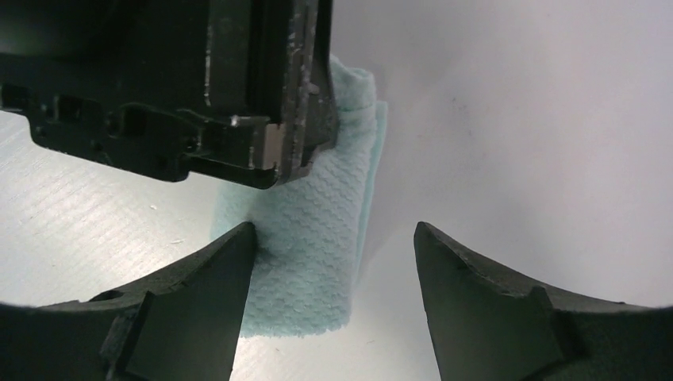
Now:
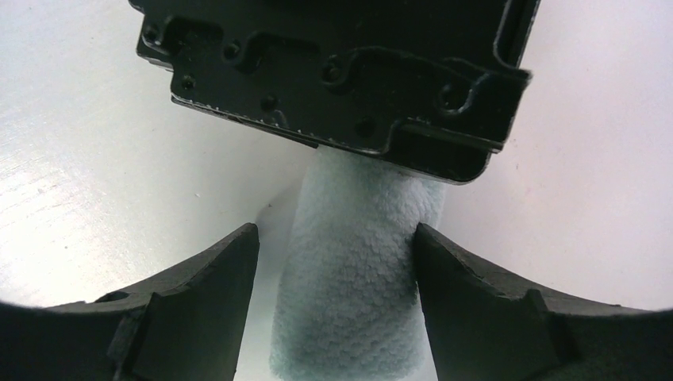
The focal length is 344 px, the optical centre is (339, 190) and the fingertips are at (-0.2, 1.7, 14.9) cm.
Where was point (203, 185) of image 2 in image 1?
[159, 199]
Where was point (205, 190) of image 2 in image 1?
[158, 203]
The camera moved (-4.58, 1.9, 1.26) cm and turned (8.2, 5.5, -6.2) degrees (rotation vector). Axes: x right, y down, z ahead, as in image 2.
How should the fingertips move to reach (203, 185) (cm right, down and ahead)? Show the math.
Match in image 1: (159, 199)
Lens distortion: small
Corrected for the turn = (159, 199) rotated by (-8.2, -5.5, 6.2) degrees = (110, 228)
Shift in x = 110 - 203 = -93 px
Pixels from centre = 110 - 339 = -229 px
Depth = (focal length · move right - pixels from centre · move ahead) / shift = (344 · (-4.58) - (-229) · 1.26) / (-93) = (-1575.52 - (-288.54)) / (-93) = -1286.98 / (-93) = 13.8 cm
Right of the camera = (x - centre x) · depth / focal length = (203 - 339) · 13.8 / 344 = -5.5 cm
Down from the camera = (y - centre y) · depth / focal length = (185 - 190) · 13.8 / 344 = -0.2 cm
Offset = (right, down, depth) - fingertips = (-5.5, -0.2, 13.8) - (-0.2, 1.7, 14.9) = (-5.3, -1.9, -1.1) cm
Between the fingers? no
